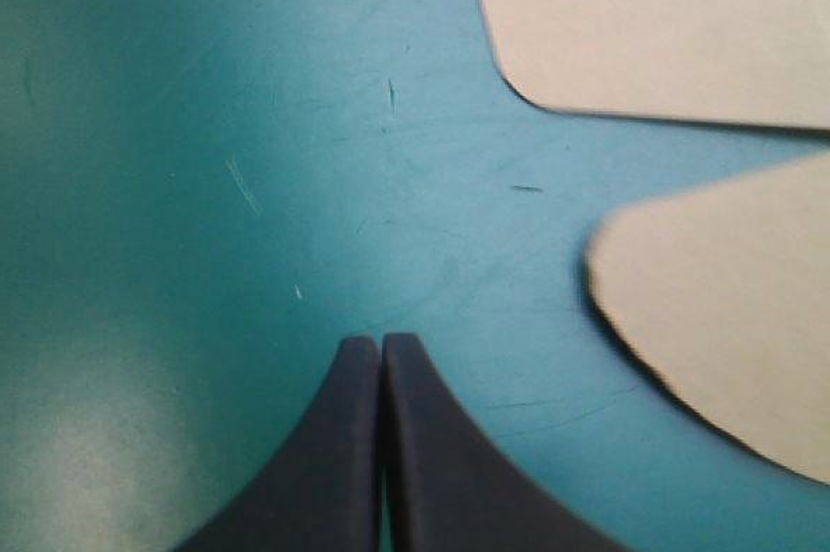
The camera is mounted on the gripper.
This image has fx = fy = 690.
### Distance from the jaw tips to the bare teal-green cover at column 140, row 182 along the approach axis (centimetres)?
9.3 cm

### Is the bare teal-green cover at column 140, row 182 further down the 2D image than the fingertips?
no

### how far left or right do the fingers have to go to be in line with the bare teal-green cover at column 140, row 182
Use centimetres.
6.9 cm left

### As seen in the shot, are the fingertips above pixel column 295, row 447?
yes

